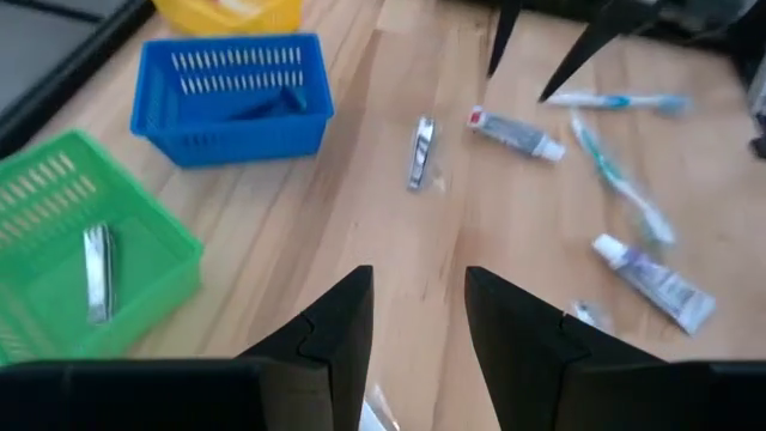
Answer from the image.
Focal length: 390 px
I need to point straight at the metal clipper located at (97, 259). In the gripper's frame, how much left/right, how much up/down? It's 21.7 cm to the left and 6.5 cm down.
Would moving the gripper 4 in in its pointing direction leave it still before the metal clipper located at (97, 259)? Yes
